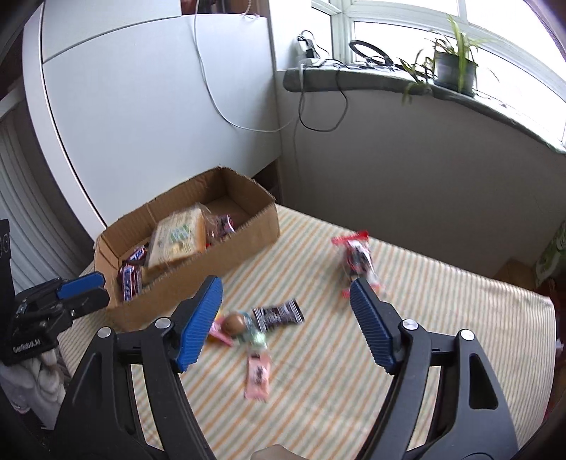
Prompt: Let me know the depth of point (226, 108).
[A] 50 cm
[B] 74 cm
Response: A

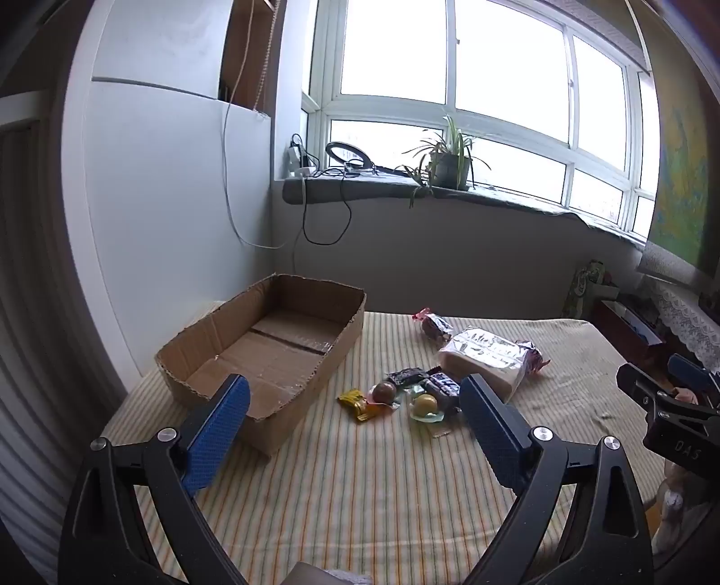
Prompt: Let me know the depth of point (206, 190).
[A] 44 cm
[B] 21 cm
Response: A

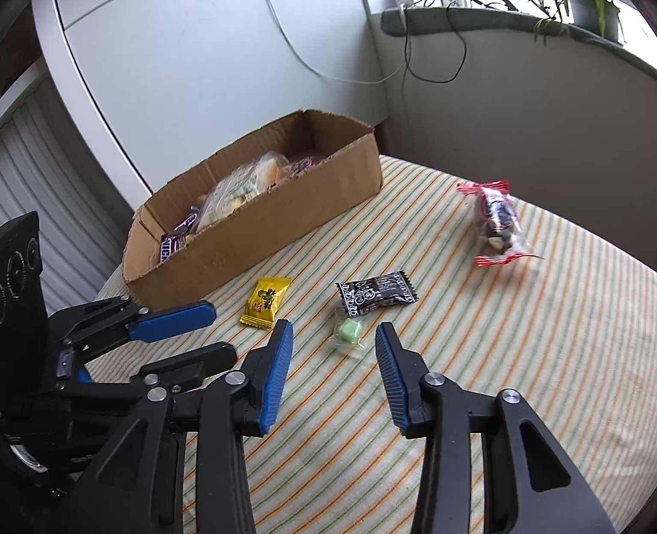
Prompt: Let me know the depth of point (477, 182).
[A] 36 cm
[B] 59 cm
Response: B

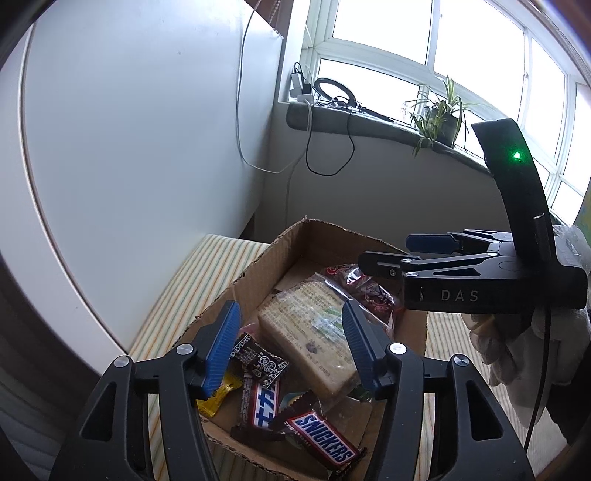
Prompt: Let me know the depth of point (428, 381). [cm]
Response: 6 cm

